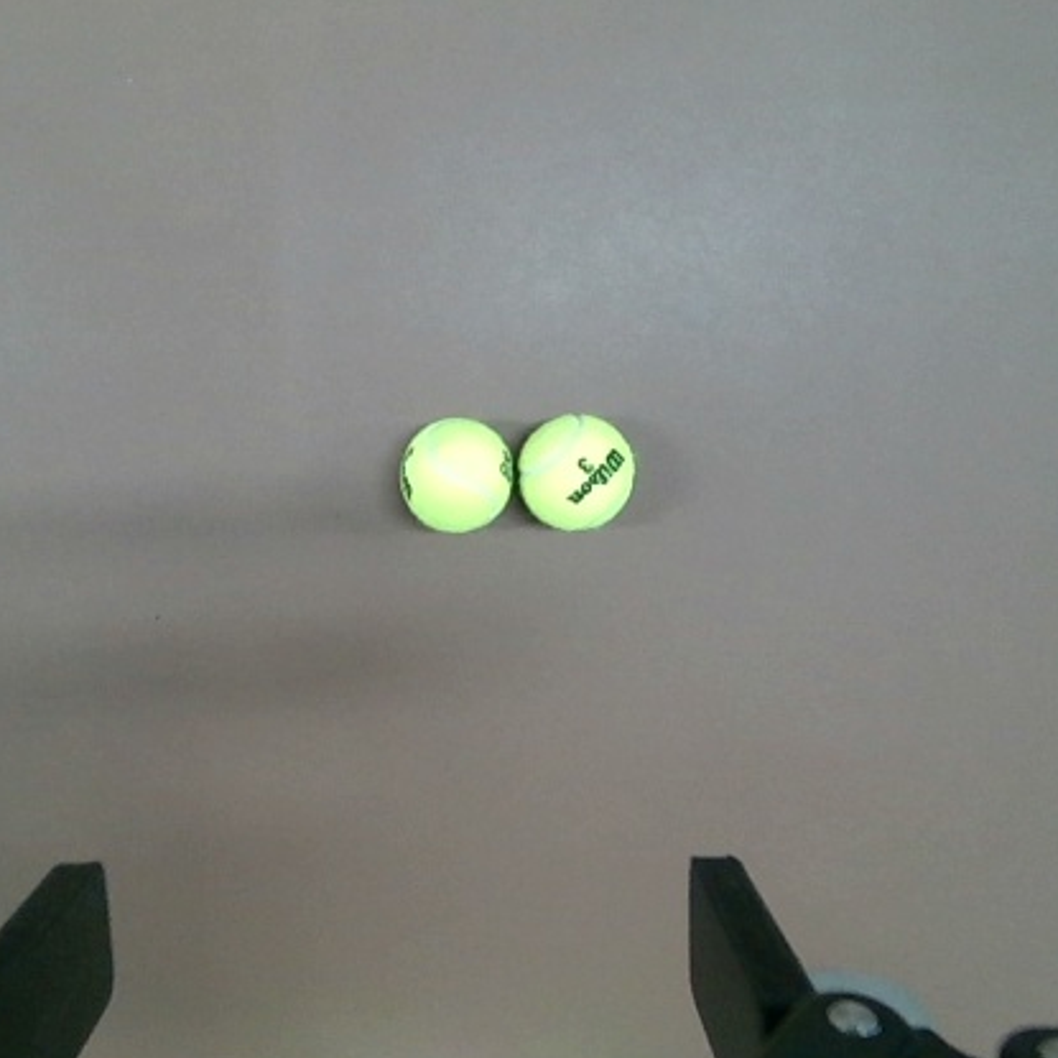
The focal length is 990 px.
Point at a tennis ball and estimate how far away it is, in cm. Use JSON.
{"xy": [455, 462], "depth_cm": 56.3}
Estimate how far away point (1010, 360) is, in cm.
60.7
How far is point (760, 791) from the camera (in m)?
0.656
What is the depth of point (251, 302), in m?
0.608
